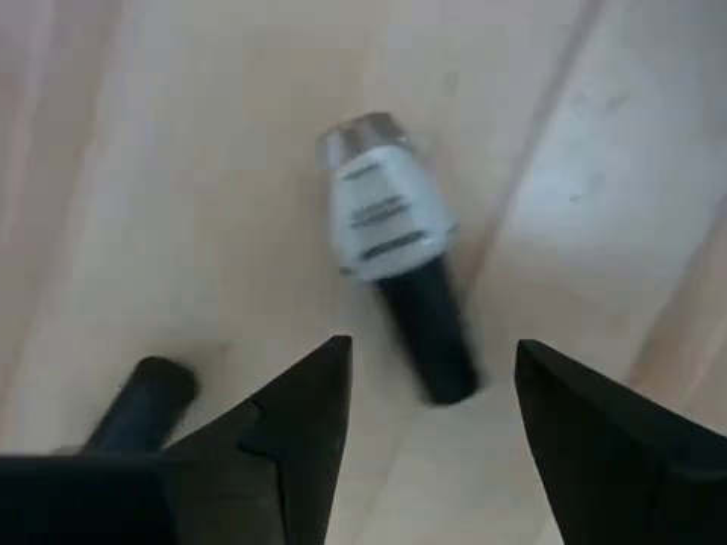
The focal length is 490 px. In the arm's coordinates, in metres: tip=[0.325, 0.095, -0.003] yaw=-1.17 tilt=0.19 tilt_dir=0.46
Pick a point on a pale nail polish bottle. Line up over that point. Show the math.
Pale nail polish bottle: pixel (385, 205)
Where the gripper would land: (434, 357)
Error right in the picture ~ -0.011 m
Error up in the picture ~ 0.034 m
Picture right, in the arm's axes = (cos(yaw), sin(yaw)) = (cos(-1.17), sin(-1.17)) = (0.390, -0.921)
Picture up, in the arm's axes = (-sin(yaw), cos(yaw)) = (0.921, 0.390)
Move = error right * picture right + error up * picture up = -0.011 * (0.390, -0.921) + 0.034 * (0.921, 0.390) = (0.027, 0.023) m
New position = tip + move = (0.325, 0.095) + (0.027, 0.023) = (0.352, 0.118) m
Length of the move = sqrt(0.027**2 + 0.023**2) = 0.035 m
Lined up before the move (within 0.02 m)? 0.035 >= 0.02, so no
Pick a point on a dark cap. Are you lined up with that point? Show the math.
Dark cap: pixel (146, 397)
Where the gripper would land: (434, 357)
Error right in the picture ~ -0.065 m
Error up in the picture ~ -0.010 m
Picture right, in the arm's axes = (cos(yaw), sin(yaw)) = (cos(-1.17), sin(-1.17)) = (0.390, -0.921)
Picture up, in the arm's axes = (-sin(yaw), cos(yaw)) = (0.921, 0.390)
Move = error right * picture right + error up * picture up = -0.065 * (0.390, -0.921) + (-0.010) * (0.921, 0.390) = (-0.035, 0.056) m
New position = tip + move = (0.325, 0.095) + (-0.035, 0.056) = (0.290, 0.151) m
Length of the move = sqrt((-0.035)**2 + 0.056**2) = 0.066 m
Lined up (within 0.02 m)? 0.066 >= 0.02, so no
